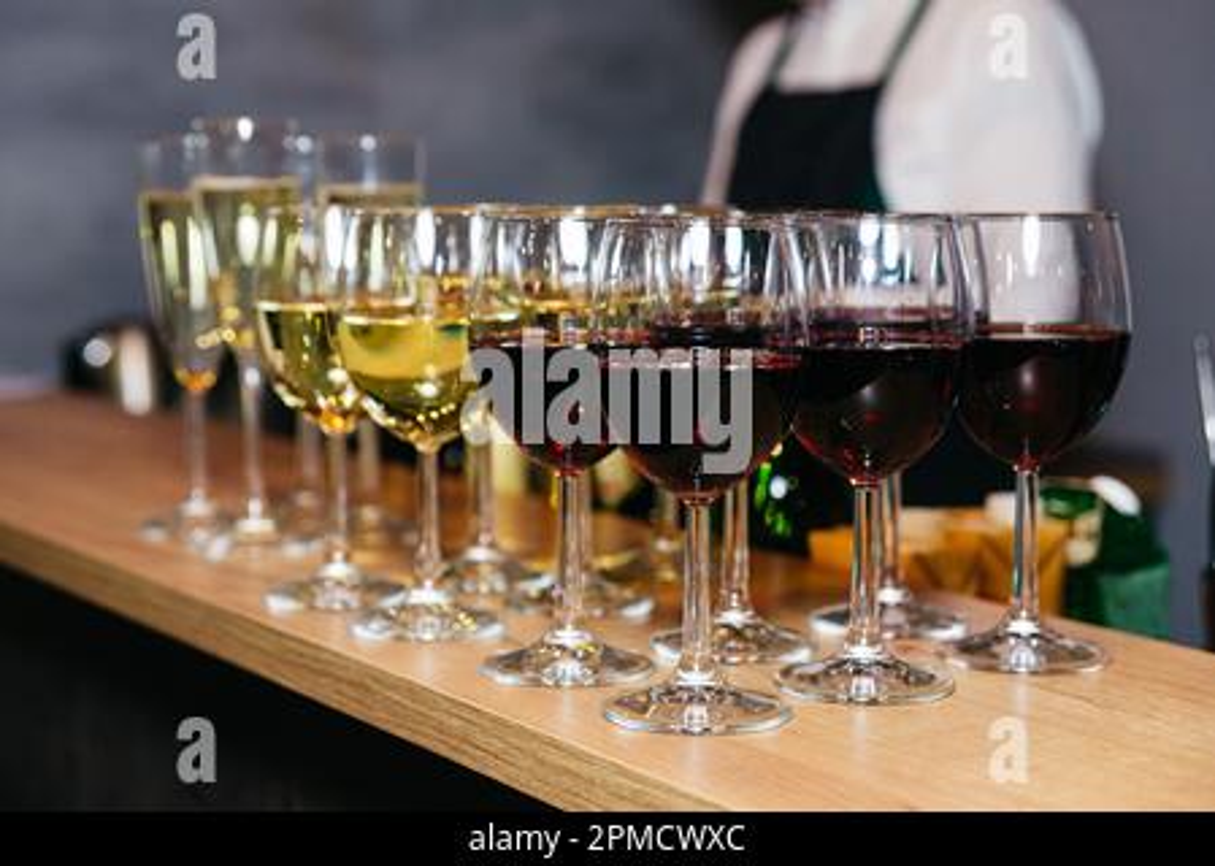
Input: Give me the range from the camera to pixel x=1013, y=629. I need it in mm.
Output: 1322 mm
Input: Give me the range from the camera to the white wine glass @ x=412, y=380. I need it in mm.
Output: 1360 mm
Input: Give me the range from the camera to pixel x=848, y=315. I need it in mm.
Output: 1224 mm
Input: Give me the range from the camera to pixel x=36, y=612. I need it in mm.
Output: 1910 mm
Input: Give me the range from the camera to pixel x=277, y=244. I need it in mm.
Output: 1460 mm
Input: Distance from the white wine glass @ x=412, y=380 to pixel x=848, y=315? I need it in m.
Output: 0.221 m
